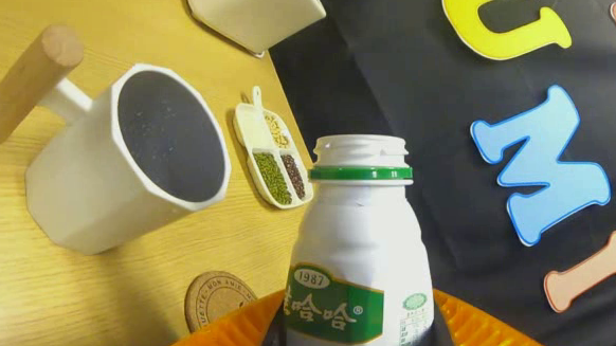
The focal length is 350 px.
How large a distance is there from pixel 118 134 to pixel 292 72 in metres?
0.716

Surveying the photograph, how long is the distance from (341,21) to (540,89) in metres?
0.499

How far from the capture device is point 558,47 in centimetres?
60.5

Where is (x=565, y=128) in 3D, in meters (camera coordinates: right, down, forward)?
(0.581, -0.113, 0.626)

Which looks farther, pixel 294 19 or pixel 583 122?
pixel 583 122

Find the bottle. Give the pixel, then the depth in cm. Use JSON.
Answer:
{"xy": [356, 294], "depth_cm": 10.0}

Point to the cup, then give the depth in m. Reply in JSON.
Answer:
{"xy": [126, 162], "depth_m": 0.117}

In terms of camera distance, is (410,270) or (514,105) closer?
(410,270)

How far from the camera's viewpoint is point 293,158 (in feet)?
1.726

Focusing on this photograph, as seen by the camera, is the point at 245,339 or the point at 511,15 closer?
the point at 245,339

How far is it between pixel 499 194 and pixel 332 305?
2.358ft

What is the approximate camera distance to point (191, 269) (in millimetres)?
246

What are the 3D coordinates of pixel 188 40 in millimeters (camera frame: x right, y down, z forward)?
(-171, -204, 429)

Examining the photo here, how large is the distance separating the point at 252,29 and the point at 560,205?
2.549 ft

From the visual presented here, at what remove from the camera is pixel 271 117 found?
527mm

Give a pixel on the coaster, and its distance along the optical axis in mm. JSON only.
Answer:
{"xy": [215, 298], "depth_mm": 240}

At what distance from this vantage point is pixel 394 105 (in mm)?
730

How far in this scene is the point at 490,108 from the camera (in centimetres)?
67.3

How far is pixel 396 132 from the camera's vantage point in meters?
0.736

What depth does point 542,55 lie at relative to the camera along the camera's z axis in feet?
2.035
